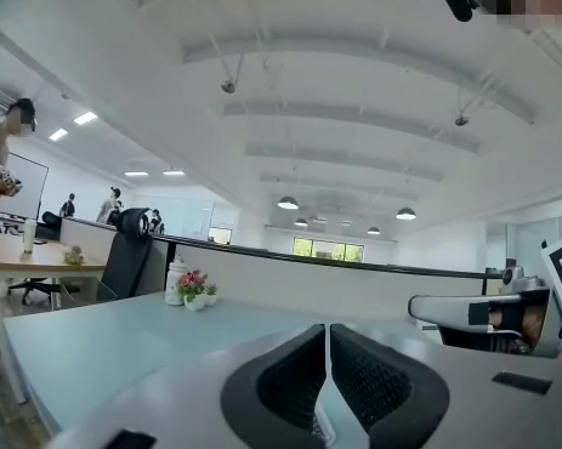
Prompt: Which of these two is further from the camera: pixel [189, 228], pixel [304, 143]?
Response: pixel [189, 228]

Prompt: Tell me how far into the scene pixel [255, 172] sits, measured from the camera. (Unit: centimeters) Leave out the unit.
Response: 569

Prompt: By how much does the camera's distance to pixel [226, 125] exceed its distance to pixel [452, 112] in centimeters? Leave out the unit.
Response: 178

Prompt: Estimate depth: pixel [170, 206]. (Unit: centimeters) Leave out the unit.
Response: 557

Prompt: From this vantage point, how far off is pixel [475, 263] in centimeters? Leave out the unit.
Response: 249

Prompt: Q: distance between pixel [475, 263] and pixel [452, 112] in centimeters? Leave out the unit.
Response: 320

